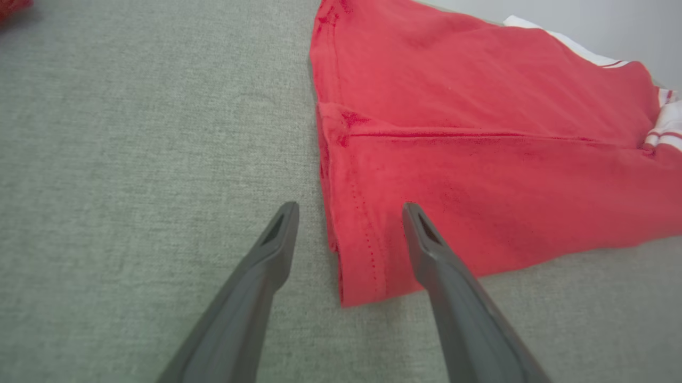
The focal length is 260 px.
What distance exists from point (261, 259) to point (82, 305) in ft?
0.226

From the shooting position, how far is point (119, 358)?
0.267ft

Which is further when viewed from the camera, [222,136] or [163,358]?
[222,136]

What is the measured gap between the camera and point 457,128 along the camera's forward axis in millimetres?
158

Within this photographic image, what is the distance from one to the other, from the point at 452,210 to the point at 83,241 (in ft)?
0.532

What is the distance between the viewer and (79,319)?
0.083 meters

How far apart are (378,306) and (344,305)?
0.62 inches

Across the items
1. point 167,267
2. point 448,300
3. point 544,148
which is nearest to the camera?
point 448,300

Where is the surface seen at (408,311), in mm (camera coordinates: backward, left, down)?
(-107, -28, 46)

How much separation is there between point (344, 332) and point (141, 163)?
11.1cm

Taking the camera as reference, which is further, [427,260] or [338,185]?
[338,185]

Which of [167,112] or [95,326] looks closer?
[95,326]

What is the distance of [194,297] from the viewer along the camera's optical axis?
0.093 m

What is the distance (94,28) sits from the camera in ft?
0.465

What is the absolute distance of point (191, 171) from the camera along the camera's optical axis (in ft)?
0.366

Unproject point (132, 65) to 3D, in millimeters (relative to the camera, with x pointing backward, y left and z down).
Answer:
(-132, 113, -74)

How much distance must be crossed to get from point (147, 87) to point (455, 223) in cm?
17.4

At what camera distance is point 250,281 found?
0.070 m

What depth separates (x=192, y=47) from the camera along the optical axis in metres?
0.148

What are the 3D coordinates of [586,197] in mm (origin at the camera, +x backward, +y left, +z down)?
(-159, -157, -4)

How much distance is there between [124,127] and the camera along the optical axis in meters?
0.114

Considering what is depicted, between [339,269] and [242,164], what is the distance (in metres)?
0.065

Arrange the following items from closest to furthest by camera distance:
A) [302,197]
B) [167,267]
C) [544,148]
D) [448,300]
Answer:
[448,300], [167,267], [302,197], [544,148]
